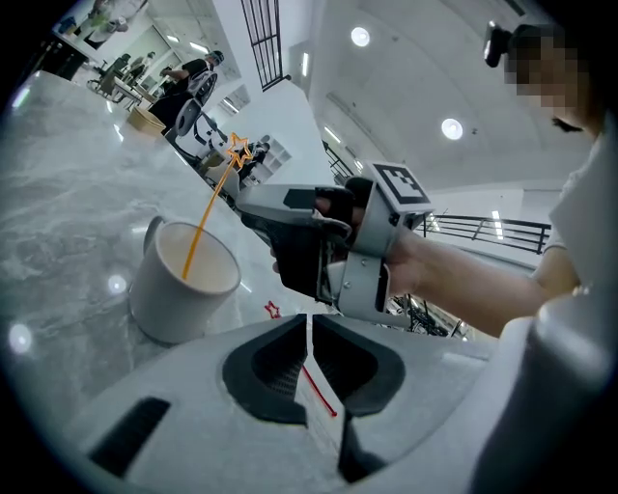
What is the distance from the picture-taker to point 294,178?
11.614 ft

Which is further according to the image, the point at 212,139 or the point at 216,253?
the point at 212,139

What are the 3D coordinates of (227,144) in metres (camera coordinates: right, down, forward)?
(-2.143, -2.599, 3.092)

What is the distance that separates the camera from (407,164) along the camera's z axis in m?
5.208

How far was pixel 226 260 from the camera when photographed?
0.438 feet

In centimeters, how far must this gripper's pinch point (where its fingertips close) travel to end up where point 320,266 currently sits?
4.6

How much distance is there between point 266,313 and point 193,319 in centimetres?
18.7

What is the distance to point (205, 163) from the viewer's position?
8.801 feet

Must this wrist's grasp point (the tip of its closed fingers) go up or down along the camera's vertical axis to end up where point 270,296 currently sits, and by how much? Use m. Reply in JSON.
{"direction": "down", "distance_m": 0.073}

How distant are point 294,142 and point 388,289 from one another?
4.236 m

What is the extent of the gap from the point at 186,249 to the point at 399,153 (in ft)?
24.824

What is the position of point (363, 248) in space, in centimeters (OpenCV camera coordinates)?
(4.1, 0.4, 10.7)

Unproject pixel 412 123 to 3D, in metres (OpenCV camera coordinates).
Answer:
(3.665, -4.274, 3.620)

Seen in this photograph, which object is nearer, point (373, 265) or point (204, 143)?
point (373, 265)

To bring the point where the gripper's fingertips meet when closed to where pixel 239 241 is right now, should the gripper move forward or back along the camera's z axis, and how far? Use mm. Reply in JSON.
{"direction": "forward", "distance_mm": 304}

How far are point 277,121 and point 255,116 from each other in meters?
0.648

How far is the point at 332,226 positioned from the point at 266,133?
170.60 inches

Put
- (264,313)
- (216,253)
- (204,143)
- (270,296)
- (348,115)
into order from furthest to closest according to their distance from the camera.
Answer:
(348,115), (204,143), (270,296), (264,313), (216,253)

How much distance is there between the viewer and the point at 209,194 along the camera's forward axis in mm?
472

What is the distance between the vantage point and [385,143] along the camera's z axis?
5.326 metres

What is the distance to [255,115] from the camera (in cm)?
307.2

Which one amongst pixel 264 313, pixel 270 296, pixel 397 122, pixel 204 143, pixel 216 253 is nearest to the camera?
pixel 216 253

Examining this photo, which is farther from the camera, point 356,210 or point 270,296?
point 270,296

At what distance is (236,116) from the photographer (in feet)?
9.862

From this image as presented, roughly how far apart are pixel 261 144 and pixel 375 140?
545.5cm

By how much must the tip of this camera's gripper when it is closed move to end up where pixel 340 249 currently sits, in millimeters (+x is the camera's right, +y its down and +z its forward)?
(22, -47, 29)

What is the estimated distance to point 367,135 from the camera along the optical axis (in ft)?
18.805
